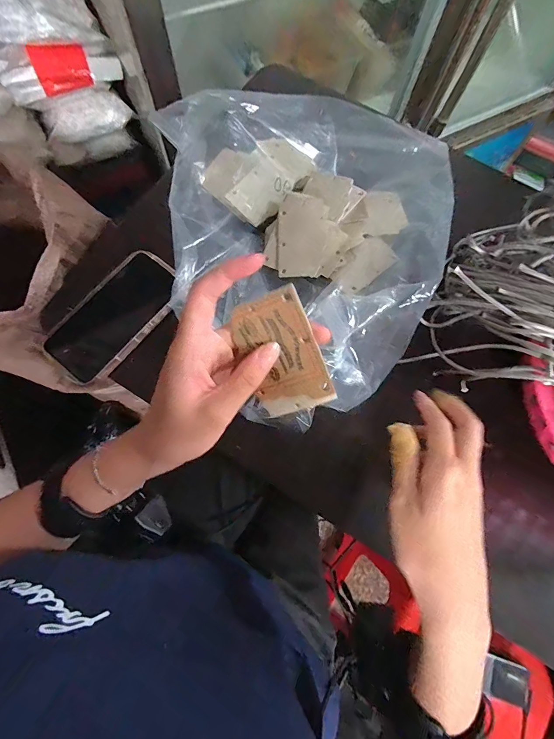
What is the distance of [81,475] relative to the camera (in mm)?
264

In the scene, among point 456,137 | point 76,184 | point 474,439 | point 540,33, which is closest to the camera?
point 474,439

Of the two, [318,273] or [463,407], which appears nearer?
[463,407]

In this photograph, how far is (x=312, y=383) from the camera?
0.238m

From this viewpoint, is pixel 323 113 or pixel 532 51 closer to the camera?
pixel 323 113

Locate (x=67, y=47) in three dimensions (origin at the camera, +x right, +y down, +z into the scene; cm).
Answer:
(-34.8, -53.7, 58.2)

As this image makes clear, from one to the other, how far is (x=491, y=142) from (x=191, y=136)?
120.0cm

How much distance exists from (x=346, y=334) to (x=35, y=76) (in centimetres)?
74.2

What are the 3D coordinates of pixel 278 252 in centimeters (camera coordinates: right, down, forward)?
(0.2, -13.4, 40.0)

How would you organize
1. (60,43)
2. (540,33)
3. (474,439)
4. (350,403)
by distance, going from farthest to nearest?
(540,33)
(60,43)
(350,403)
(474,439)

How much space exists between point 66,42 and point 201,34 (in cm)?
42.1

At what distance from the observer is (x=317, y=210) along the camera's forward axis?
0.395 metres

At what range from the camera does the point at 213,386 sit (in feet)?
0.735

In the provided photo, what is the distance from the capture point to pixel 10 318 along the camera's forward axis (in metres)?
0.372

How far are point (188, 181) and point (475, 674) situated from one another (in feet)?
1.674

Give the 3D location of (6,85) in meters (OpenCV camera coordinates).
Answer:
(-0.459, -0.483, 0.594)

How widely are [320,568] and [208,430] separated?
352 mm

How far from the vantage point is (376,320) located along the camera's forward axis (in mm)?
324

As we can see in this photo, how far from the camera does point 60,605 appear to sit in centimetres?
18.8

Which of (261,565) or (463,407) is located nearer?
(463,407)

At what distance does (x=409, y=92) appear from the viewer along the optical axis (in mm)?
781

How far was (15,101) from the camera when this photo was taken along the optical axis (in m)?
0.626

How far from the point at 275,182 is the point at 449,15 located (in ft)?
1.874
